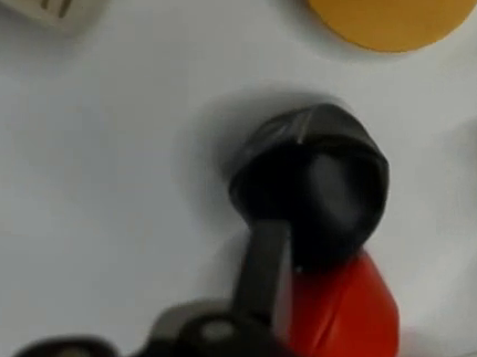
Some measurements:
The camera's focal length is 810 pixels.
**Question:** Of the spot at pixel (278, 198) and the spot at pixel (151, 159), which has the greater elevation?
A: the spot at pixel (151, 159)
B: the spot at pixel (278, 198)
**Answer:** B

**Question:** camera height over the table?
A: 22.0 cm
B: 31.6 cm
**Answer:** B

